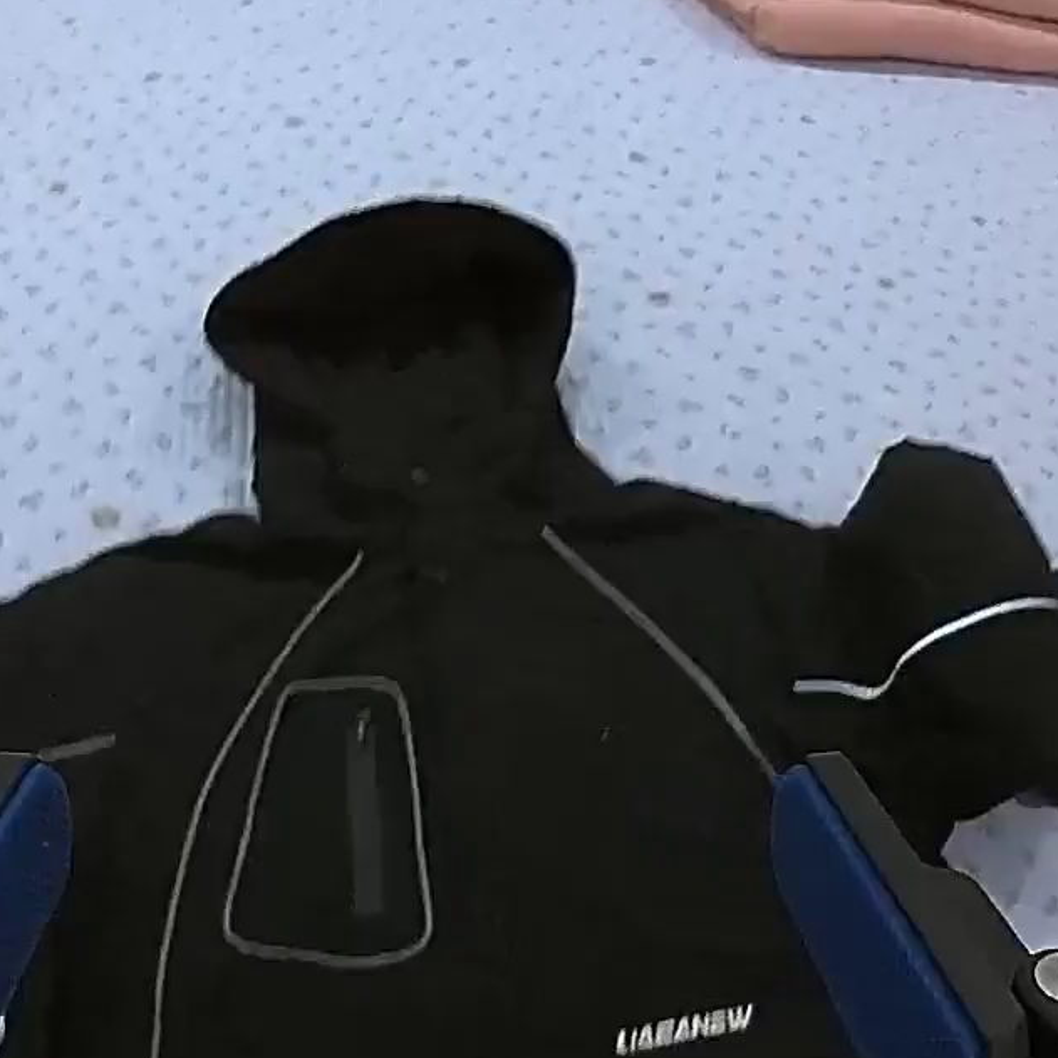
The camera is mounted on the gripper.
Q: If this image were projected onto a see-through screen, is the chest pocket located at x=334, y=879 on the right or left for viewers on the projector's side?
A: left
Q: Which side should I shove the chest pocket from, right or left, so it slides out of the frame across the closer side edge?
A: right
